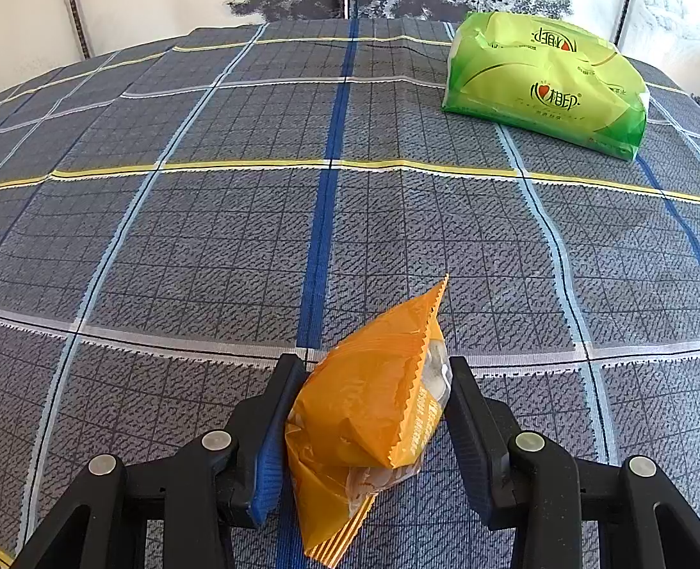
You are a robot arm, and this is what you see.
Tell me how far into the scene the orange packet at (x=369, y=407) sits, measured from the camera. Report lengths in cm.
7.9 centimetres
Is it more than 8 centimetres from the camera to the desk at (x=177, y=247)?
Yes
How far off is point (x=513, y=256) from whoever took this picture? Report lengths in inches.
6.2 inches
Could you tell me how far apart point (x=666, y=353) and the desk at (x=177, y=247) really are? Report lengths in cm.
22.1 centimetres
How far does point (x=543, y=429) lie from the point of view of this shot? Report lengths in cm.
11.4 centimetres
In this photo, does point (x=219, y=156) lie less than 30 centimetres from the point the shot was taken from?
Yes
